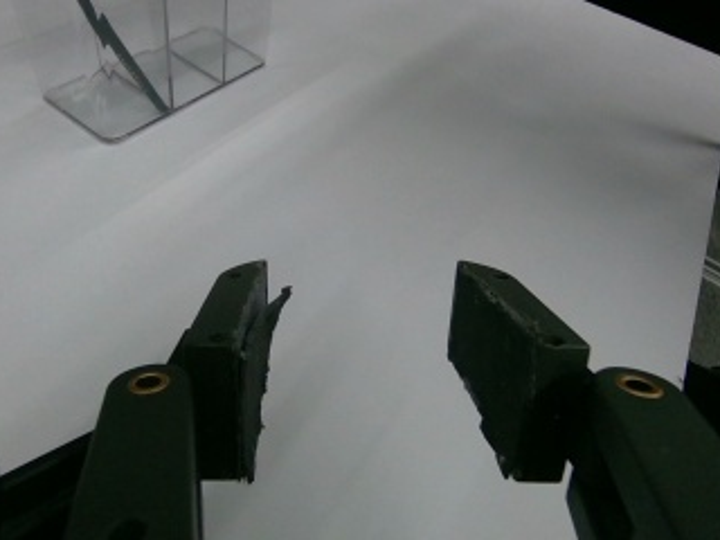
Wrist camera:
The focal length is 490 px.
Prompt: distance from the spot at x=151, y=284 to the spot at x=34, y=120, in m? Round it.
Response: 0.13 metres.

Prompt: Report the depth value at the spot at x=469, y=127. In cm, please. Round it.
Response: 32 centimetres.

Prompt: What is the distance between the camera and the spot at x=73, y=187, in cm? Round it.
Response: 22 centimetres.

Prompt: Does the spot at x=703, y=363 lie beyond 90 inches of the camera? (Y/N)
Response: N.

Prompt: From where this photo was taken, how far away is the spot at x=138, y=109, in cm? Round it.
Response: 25 centimetres.

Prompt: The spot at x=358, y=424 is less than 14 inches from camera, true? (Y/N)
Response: Y.

